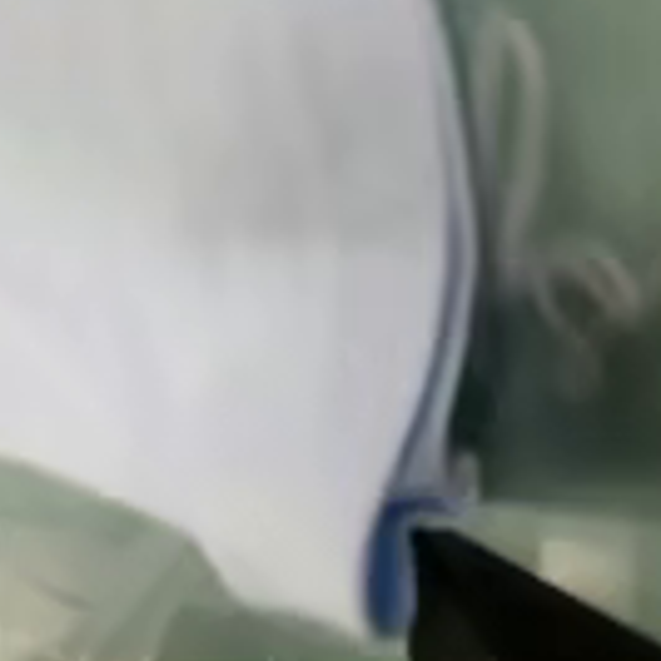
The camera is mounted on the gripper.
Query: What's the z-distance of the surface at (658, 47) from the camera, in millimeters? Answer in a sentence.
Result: The distance from the camera to the surface at (658, 47) is 118 mm.
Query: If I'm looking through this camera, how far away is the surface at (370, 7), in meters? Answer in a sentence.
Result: Seen from the camera, the surface at (370, 7) lies at a depth of 0.129 m.
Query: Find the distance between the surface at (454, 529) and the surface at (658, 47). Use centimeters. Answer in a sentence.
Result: From the surface at (454, 529) to the surface at (658, 47) it is 9.0 cm.
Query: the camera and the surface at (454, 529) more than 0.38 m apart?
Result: no
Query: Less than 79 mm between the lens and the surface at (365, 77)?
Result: no
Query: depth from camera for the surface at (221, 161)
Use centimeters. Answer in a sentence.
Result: The surface at (221, 161) is at a depth of 15.3 cm.
